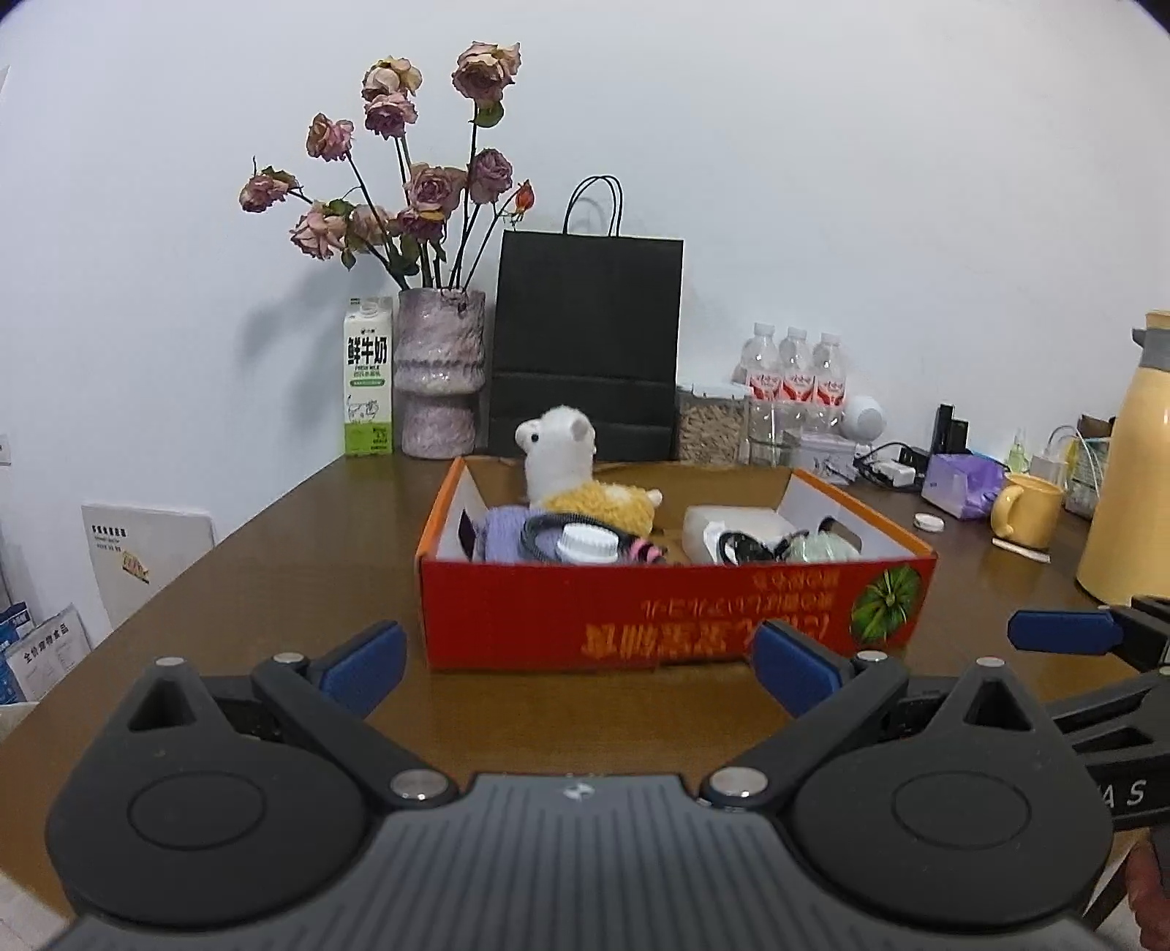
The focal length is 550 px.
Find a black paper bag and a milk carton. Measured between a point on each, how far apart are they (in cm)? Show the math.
Black paper bag: pixel (588, 344), depth ≈ 73.2 cm
Milk carton: pixel (367, 377), depth ≈ 74.2 cm
Difference across the image ≈ 32.2 cm
Depth difference = 74.2 − 73.2 = 1.0 cm
Total distance = √(difference across the image² + depth difference²) = √(32.2² + 1.0²) = 32.2 cm
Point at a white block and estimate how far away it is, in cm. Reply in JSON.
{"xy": [738, 521], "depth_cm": 44.3}
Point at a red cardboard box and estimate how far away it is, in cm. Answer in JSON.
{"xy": [657, 613], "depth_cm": 29.2}
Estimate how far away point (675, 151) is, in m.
0.748
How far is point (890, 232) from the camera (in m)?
0.787
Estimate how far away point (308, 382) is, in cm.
83.5
